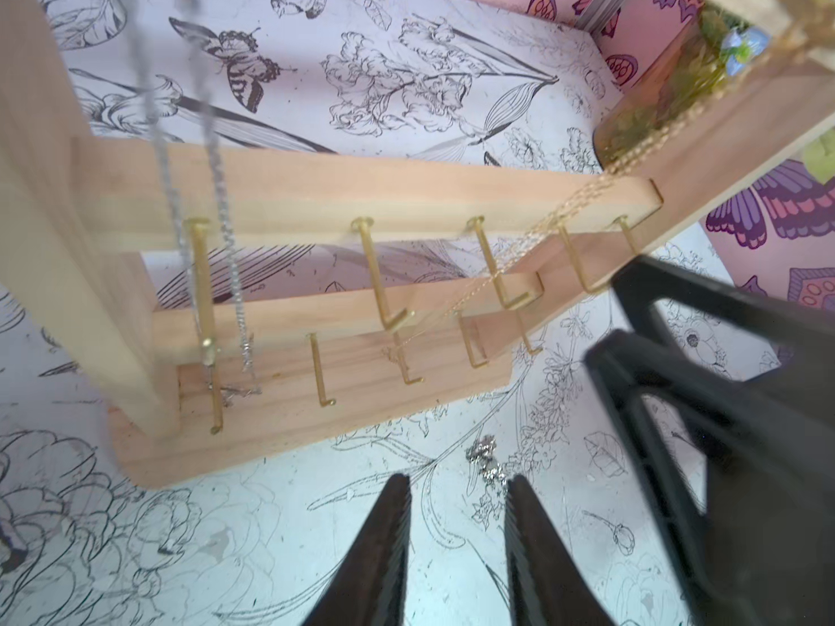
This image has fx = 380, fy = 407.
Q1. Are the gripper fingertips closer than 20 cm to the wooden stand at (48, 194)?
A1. Yes.

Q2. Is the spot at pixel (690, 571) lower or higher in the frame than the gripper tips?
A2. Lower.

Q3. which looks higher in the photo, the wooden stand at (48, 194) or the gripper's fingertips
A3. The wooden stand at (48, 194).

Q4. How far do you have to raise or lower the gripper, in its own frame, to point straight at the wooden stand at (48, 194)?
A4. 6.8 cm up.

